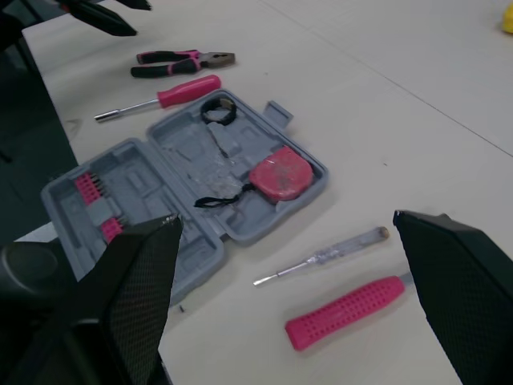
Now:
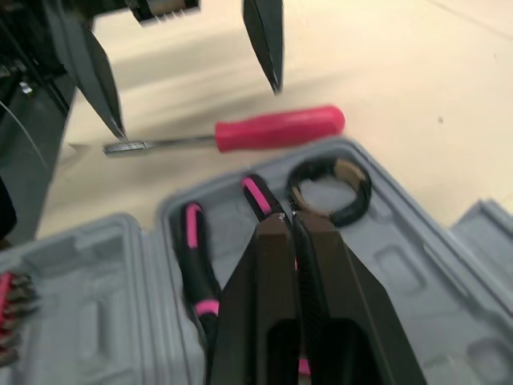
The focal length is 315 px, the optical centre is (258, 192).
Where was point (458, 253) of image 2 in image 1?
[266, 121]
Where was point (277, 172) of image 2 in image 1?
[195, 109]
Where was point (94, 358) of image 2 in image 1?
[143, 187]
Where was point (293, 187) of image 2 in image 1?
[204, 113]
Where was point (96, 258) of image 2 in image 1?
[124, 160]
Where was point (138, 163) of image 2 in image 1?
[118, 121]
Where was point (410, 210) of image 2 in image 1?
[251, 112]
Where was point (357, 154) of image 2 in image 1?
[228, 95]
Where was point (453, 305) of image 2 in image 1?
[266, 138]
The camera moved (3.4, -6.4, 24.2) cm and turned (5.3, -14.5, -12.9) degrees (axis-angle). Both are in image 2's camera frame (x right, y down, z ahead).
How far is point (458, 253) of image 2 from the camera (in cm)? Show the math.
Same point in image 1: (266, 121)
Lens distortion: small
With the camera's turn undone = (266, 121) rotated by (-5.3, 14.5, 12.9) degrees = (360, 161)
Disparity in x = 360 - 458 = -98 px
Pixels from centre = 360 - 258 = 102 px
Depth = (focal length * move right - pixels from centre * move ahead) / disparity = (315 * 3.4 - 102 * 24.2) / (-98) = (1071 - 2468.4) / (-98) = -1397.4 / (-98) = 14.3 cm
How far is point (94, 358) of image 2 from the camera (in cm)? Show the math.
Same point in image 1: (143, 187)
Lens distortion: small
With the camera's turn undone = (143, 187) rotated by (-5.3, 14.5, 12.9) degrees = (227, 200)
Disparity in y = 200 - 358 = -158 px
Pixels from centre = 200 - 192 = 8 px
Depth = (focal length * move down - pixels from centre * move ahead) / disparity = (315 * (-6.4) - 8 * 24.2) / (-158) = (-2016 - 193.6) / (-158) = -2209.6 / (-158) = 14.0 cm
